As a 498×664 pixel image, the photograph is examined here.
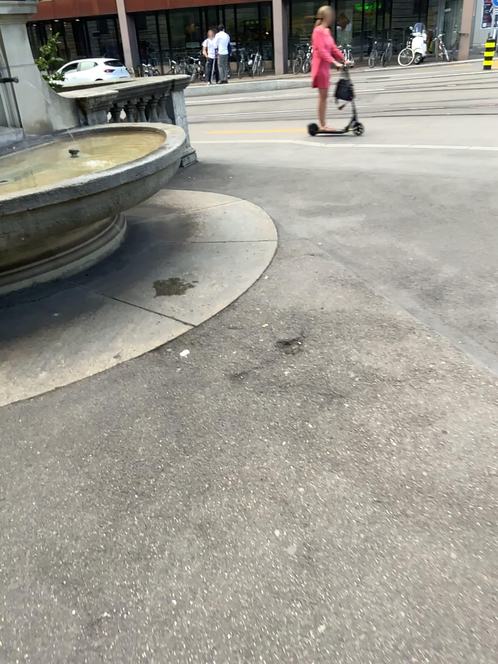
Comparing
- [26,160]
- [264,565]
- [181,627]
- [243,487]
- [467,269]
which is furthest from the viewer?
[26,160]

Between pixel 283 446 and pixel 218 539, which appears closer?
pixel 218 539

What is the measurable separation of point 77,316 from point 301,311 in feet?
4.52

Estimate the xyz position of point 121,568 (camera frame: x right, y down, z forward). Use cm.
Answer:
(-41, 79, 179)

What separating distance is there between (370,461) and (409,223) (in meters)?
2.92

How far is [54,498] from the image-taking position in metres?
2.08

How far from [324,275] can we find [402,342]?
1019 millimetres

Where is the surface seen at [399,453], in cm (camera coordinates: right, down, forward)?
(60, 51, 218)

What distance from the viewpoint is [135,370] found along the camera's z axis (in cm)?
285

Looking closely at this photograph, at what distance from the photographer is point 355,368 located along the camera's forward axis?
2.75m

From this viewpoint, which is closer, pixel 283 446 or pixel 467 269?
pixel 283 446

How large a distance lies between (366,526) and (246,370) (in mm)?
1104

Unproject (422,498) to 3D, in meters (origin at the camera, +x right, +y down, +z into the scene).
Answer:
(0.62, 0.62, 1.98)

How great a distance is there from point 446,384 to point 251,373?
3.03ft

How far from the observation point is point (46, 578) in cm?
177

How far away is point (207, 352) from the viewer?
9.79 feet

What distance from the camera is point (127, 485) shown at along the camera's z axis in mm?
2121

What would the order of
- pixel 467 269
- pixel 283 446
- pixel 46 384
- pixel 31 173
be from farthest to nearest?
pixel 31 173
pixel 467 269
pixel 46 384
pixel 283 446

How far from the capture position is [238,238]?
4527mm

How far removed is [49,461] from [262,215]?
10.6 feet

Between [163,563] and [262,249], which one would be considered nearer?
[163,563]

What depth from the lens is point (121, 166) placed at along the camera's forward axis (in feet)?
12.0

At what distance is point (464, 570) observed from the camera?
5.59 ft
